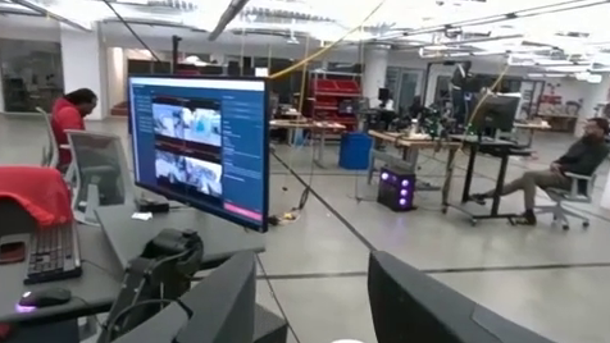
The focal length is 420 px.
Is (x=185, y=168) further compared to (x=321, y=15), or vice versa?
(x=321, y=15)

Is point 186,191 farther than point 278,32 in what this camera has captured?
No

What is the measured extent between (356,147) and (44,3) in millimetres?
4721

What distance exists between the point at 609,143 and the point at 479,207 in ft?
4.929

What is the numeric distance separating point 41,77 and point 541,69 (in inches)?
265.27

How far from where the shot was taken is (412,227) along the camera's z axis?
4754 millimetres

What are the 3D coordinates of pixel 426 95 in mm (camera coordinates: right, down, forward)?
(1706, -1075, 6154)

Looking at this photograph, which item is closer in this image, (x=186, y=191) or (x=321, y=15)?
(x=186, y=191)

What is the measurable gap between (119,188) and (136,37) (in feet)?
11.576

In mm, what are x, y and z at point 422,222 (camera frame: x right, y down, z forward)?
(1348, 594, 4928)

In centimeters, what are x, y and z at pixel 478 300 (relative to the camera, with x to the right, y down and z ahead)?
(133.0, 99.6, 325.6)

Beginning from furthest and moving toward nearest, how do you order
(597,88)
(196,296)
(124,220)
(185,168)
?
(597,88) → (124,220) → (185,168) → (196,296)

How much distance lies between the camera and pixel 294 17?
5.791m

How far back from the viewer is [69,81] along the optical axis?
5394mm

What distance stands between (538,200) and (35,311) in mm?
5893

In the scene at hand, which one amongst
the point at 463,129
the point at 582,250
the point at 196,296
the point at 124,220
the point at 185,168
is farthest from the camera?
the point at 463,129

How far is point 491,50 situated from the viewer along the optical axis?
19.615 ft

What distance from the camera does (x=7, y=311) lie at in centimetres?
97.8

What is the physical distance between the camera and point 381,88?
6.117 meters

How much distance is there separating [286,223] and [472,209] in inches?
96.08

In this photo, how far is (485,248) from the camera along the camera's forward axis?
4.291 metres

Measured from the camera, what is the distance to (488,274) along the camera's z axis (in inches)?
147.40

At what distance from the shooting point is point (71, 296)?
3.519 ft
